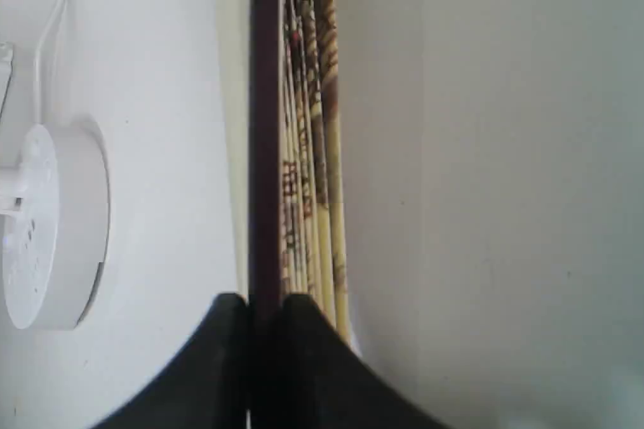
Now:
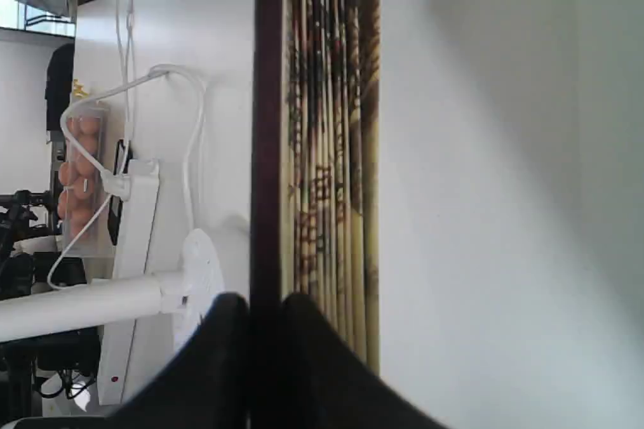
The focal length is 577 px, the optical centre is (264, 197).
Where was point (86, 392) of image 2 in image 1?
out of view
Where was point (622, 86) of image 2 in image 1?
[474, 18]
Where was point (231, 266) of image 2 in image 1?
[74, 171]
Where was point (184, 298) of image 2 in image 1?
[17, 200]
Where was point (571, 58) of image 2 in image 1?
out of view
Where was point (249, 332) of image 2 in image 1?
on the gripper
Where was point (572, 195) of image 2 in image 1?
[407, 128]
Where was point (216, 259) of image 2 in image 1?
[55, 161]
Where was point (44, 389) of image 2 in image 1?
out of view
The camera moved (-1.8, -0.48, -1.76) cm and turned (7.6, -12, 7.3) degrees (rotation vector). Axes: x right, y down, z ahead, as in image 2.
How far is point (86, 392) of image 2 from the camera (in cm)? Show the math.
Match in image 1: out of view, so can't triangulate
Depth ≈ 135.9 cm
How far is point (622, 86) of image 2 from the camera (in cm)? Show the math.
Match in image 1: (474, 18)
Lens distortion: small
Corrected for the turn = (474, 18) rotated by (-7.6, 12, -7.3) degrees = (591, 51)
Shift in y = 51 - 86 = -35 px
Pixels from centre = 51 - 197 = -146 px
Depth = (focal length · move down - pixels from centre · move ahead) / shift = (577 · (-0.48) - (-146) · (-1.76)) / (-35) = (-276.96 - 256.96) / (-35) = -533.92 / (-35) = 15.3 cm
